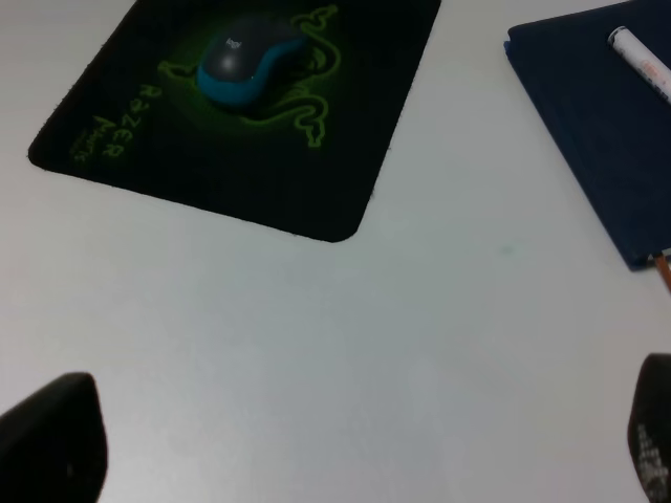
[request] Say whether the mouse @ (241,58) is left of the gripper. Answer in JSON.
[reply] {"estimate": true}
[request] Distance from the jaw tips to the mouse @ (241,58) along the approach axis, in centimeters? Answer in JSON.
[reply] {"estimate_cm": 36.6}
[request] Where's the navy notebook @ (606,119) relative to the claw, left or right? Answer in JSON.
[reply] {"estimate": "right"}
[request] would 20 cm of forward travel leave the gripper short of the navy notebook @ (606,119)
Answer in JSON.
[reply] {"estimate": true}
